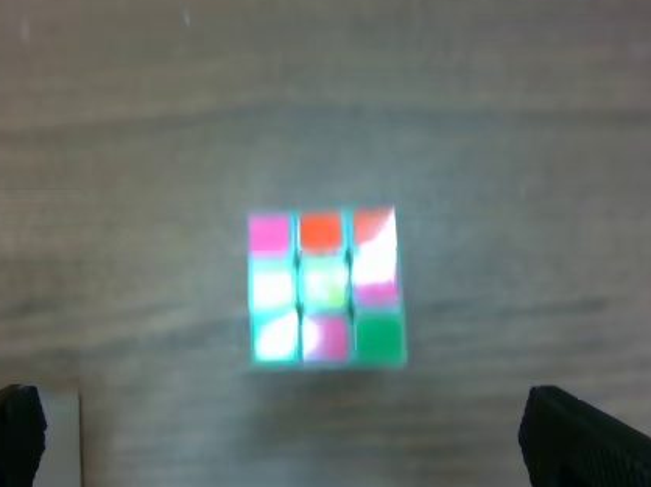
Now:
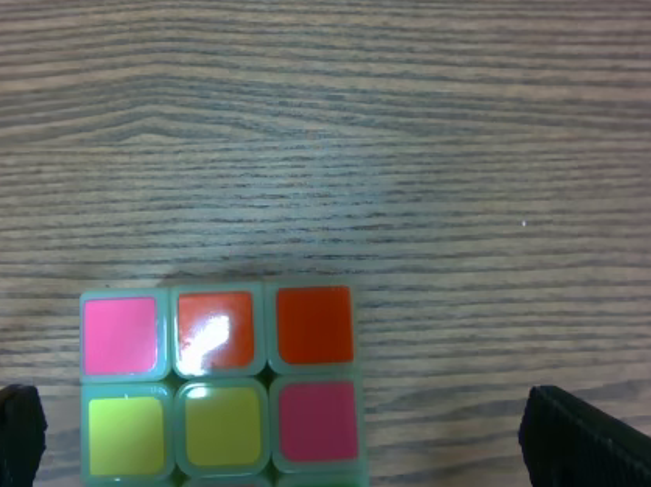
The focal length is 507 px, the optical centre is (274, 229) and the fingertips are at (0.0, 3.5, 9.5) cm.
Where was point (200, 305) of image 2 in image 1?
[312, 220]
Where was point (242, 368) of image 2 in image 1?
[334, 251]
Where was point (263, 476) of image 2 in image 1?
[346, 312]
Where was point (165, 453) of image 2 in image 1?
[293, 295]
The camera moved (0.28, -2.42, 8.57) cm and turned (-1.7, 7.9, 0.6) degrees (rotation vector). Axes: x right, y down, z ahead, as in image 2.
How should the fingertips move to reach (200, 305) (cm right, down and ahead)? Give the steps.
Same point in image 1: (312, 220)
Lens distortion: small
With the camera's turn undone = (312, 220) rotated by (1.7, -7.9, -0.6) degrees = (242, 205)
Disparity in y = 205 − 305 = -100 px
Pixels from centre = 205 − 229 = -24 px
Depth = (focal length × move down − pixels from centre × move ahead) / disparity = (507 × (-2.42) − (-24) × 8.57) / (-100) = (-1226.94 − (-205.68)) / (-100) = -1021.26 / (-100) = 10.2 cm
Right of the camera = (x − centre x) × depth / focal length = (200 − 274) × 10.2 / 507 = -1.5 cm
Down from the camera = (y − centre y) × depth / focal length = (305 − 229) × 10.2 / 507 = 1.5 cm
From the fingertips = (right, down, depth) − fingertips = (-1.5, 1.5, 10.2) − (0.0, 3.5, 9.5) = (-1.5, -2.0, 0.7) cm
Between the fingers? maybe
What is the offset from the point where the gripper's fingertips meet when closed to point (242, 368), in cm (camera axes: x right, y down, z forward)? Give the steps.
Same point in image 1: (334, 251)
Lens distortion: small
With the camera's turn undone = (334, 251) rotated by (1.7, -7.9, -0.6) degrees = (264, 236)
Disparity in y = 236 − 368 = -132 px
Pixels from centre = 236 − 229 = 7 px
Depth = (focal length × move down − pixels from centre × move ahead) / disparity = (507 × (-2.42) − 7 × 8.57) / (-132) = (-1226.94 − 59.99) / (-132) = -1286.93 / (-132) = 9.7 cm
Right of the camera = (x − centre x) × depth / focal length = (242 − 274) × 9.7 / 507 = -0.6 cm
Down from the camera = (y − centre y) × depth / focal length = (368 − 229) × 9.7 / 507 = 2.7 cm
From the fingertips = (right, down, depth) − fingertips = (-0.6, 2.7, 9.7) − (0.0, 3.5, 9.5) = (-0.6, -0.8, 0.2) cm
Between the fingers? maybe
